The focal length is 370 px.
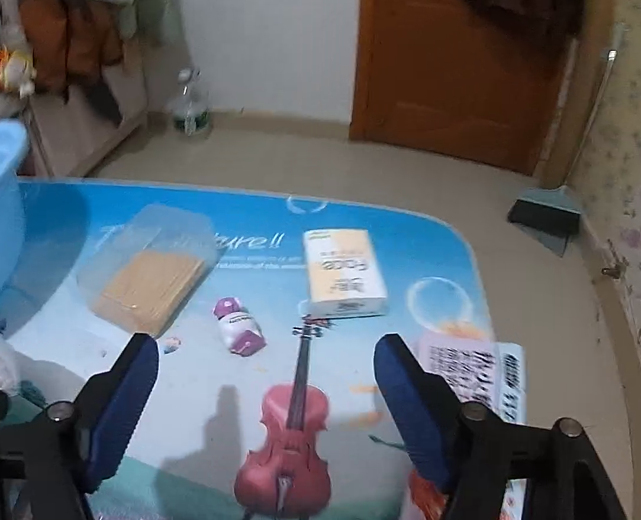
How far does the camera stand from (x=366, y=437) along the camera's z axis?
174 millimetres

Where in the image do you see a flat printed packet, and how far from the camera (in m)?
(477,361), 0.199 m

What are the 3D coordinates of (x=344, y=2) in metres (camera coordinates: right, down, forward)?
(0.132, -0.976, 1.130)

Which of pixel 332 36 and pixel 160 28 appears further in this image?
pixel 332 36

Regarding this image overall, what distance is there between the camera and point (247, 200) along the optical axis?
0.31 m

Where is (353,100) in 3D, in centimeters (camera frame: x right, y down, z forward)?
(15.5, -66.5, 141.5)

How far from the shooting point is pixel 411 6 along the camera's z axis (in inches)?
42.94

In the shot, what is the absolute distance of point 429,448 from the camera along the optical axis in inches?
2.80

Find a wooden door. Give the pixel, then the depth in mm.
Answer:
[441,72], 1259 mm

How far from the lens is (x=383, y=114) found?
1.44 meters

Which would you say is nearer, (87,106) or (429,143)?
(87,106)

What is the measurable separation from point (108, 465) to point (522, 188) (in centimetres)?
169.3

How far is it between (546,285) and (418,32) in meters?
1.02

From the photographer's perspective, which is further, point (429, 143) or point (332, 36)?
point (429, 143)

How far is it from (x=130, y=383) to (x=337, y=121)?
1.58m

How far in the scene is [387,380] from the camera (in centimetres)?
10.0

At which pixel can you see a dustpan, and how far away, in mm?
(548, 214), 1143 mm

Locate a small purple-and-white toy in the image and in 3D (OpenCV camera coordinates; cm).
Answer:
[237, 323], at (-4.6, 3.6, 19.8)

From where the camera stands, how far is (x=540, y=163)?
1.43m

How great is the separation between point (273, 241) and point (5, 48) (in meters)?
1.05

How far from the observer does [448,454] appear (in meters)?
0.06

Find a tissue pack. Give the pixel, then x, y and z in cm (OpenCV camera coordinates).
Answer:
(344, 272), at (1.5, 0.8, 22.9)
